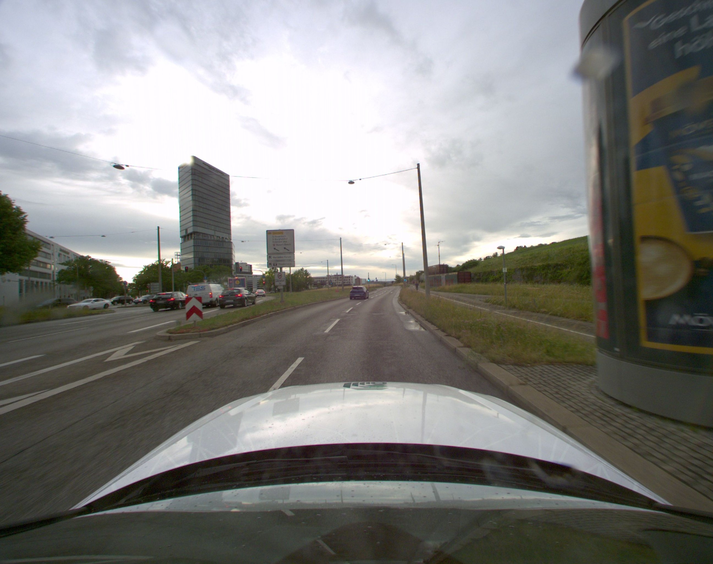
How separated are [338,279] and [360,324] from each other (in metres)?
60.7

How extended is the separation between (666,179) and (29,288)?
12411cm

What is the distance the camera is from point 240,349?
6.14 m

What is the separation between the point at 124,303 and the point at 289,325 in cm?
4227

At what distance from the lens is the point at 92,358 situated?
5549mm

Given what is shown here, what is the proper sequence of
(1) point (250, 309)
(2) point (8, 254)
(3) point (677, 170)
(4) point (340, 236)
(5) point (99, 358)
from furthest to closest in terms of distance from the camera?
1. (4) point (340, 236)
2. (2) point (8, 254)
3. (1) point (250, 309)
4. (5) point (99, 358)
5. (3) point (677, 170)

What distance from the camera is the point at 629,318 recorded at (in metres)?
2.84

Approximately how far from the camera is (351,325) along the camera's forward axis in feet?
30.5

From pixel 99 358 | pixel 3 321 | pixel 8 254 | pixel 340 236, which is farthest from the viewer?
pixel 340 236

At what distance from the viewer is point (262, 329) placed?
883 centimetres

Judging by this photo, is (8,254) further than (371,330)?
Yes

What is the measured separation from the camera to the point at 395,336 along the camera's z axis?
23.9 feet

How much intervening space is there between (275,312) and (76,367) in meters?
8.74

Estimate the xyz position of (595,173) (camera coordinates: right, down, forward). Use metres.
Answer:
(2.77, -1.25, 3.15)

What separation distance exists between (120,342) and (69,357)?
1.45 m

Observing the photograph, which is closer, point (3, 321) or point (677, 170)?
point (677, 170)

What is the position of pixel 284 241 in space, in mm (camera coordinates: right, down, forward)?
(-5849, -2874, 20233)

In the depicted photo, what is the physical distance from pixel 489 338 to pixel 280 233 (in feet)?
58.1

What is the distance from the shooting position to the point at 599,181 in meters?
3.11

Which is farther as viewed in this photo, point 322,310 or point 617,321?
point 322,310

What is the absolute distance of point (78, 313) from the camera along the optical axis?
2152cm

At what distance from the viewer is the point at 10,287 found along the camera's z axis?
7007cm

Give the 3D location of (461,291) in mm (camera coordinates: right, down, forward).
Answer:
(13153, 1419, 35243)
